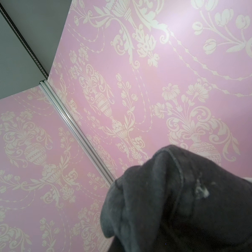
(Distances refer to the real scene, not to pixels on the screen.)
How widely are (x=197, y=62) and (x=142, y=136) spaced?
0.288 metres

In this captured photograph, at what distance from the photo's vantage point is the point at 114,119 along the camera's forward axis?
561 millimetres

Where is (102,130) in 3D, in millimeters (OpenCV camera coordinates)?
(-104, 18, 661)

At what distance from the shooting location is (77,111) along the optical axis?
0.725m

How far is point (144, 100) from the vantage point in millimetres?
419

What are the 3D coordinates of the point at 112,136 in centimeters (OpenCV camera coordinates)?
(-6.0, 4.5, 64.0)

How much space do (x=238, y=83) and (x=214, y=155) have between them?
184 millimetres

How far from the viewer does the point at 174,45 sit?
11.54 inches

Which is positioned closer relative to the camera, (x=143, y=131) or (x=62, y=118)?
(x=143, y=131)

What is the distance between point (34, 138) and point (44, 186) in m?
0.215

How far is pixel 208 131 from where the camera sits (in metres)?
0.338

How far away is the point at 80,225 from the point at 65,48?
2.491 feet

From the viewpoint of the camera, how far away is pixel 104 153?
0.770 m

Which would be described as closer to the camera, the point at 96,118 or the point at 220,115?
the point at 220,115

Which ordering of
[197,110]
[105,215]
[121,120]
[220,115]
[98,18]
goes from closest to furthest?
[105,215] < [220,115] < [197,110] < [98,18] < [121,120]

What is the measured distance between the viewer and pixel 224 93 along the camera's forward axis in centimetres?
27.8

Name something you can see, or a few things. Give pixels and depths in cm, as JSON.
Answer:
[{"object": "wall", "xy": [215, 76], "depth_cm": 27.2}]

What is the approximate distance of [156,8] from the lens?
0.281 meters
